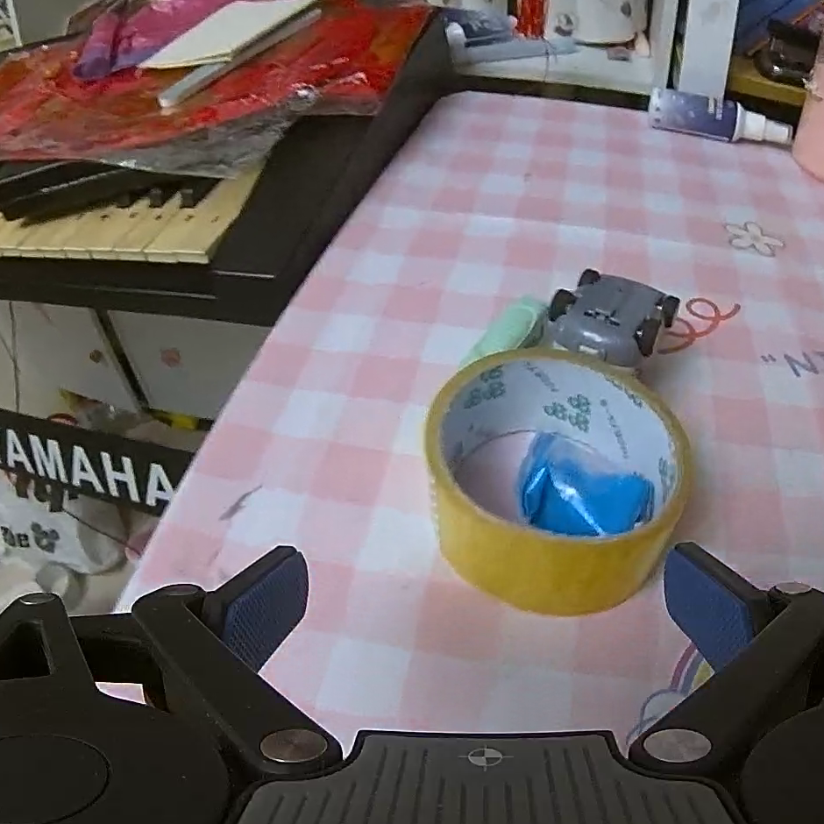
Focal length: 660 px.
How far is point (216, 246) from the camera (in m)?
0.34
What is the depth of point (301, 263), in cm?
34.5
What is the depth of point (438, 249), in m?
0.35
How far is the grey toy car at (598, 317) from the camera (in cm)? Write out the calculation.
Actual size ≈ 4.5 cm
Edge pixels: (548, 304), (662, 334)
Size in the image = √((662 − 548)² + (334 − 304)²) = 118 px
Distance from the camera = focal length × actual size / size in the image = 660 × 4.5 / 118 = 25.2 cm
